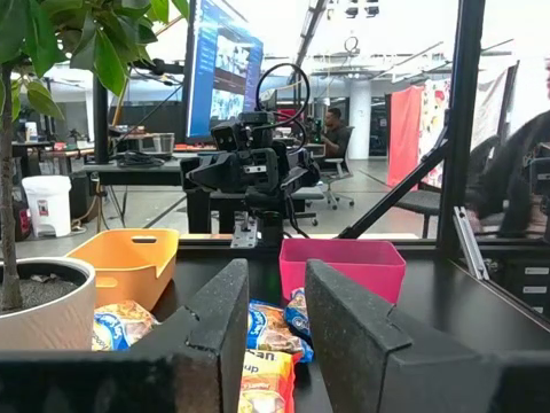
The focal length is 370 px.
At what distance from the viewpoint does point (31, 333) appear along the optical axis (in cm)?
24.2

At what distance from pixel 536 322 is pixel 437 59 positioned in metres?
4.962

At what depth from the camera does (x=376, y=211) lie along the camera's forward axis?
0.759 m

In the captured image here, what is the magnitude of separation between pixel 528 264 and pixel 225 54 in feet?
3.134

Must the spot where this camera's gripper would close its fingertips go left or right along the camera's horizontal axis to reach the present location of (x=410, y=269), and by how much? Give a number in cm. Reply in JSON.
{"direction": "right", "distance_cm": 24.6}

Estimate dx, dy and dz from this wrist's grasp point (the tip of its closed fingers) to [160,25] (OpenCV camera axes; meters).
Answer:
(-0.097, -0.172, 0.195)

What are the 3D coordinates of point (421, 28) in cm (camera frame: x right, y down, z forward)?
(174.3, -214.3, 461.8)

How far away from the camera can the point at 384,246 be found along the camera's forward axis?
0.637 meters

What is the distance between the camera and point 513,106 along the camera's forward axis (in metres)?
3.796

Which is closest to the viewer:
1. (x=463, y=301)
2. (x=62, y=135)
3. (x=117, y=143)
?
(x=463, y=301)

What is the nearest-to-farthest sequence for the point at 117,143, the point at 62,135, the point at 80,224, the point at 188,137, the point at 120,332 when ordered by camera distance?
the point at 120,332 → the point at 188,137 → the point at 117,143 → the point at 80,224 → the point at 62,135

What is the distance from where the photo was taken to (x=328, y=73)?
4.866 meters

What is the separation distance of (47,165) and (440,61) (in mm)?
5063

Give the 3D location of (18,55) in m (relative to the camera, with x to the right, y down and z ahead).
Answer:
(-0.151, -0.089, 0.206)

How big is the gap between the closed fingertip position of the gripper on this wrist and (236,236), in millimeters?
728

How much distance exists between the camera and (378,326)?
68 millimetres

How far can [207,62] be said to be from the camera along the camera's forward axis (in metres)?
1.041

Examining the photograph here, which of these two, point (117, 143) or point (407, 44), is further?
point (407, 44)

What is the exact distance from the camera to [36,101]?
291 millimetres

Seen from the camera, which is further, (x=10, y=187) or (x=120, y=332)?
(x=120, y=332)

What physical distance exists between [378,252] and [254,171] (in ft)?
0.832

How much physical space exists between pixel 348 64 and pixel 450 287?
4.652 meters

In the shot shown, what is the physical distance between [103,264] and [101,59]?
18.75 inches

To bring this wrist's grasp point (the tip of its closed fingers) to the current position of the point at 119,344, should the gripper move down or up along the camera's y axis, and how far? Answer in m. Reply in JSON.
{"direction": "down", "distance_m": 0.131}

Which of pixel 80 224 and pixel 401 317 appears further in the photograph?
pixel 80 224

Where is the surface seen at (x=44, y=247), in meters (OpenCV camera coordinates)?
(-2.208, 0.389, 3.353)

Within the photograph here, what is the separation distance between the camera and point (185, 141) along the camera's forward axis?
39.29 inches
